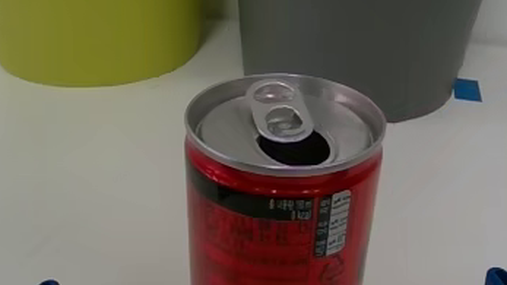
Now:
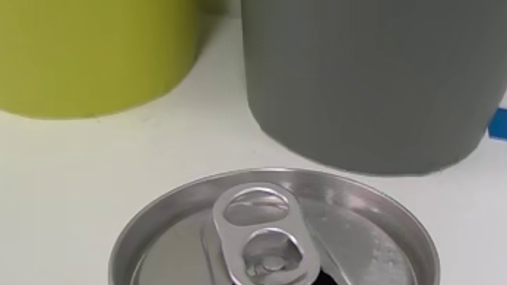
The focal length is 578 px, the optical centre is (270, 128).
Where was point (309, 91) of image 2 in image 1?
[296, 47]
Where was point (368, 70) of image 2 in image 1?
[344, 23]
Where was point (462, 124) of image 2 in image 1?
[427, 76]
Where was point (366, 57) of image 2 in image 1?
[341, 11]
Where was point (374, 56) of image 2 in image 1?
[348, 9]
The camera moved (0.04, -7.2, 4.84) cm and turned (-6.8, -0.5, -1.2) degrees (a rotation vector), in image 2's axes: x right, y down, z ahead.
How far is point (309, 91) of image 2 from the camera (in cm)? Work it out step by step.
In image 1: (296, 47)
Lens distortion: small
With the camera's turn undone = (296, 47) rotated by (6.8, 0.5, 1.2) degrees = (304, -24)
Parallax in y = -24 - 91 = -115 px
Pixels from centre = -24 - 128 = -152 px
Depth = (focal length · move down - pixels from centre · move ahead) / parallax = (578 · (-7.2) - (-152) · 4.84) / (-115) = (-4161.6 - (-735.68)) / (-115) = -3425.92 / (-115) = 29.8 cm
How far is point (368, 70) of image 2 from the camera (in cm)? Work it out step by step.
In image 1: (344, 23)
Lens distortion: small
With the camera's turn undone = (344, 23) rotated by (6.8, 0.5, 1.2) degrees = (354, -48)
Parallax in y = -48 - 70 = -118 px
Pixels from centre = -48 - 128 = -176 px
Depth = (focal length · move down - pixels from centre · move ahead) / parallax = (578 · (-7.2) - (-176) · 4.84) / (-118) = (-4161.6 - (-851.84)) / (-118) = -3309.76 / (-118) = 28.0 cm
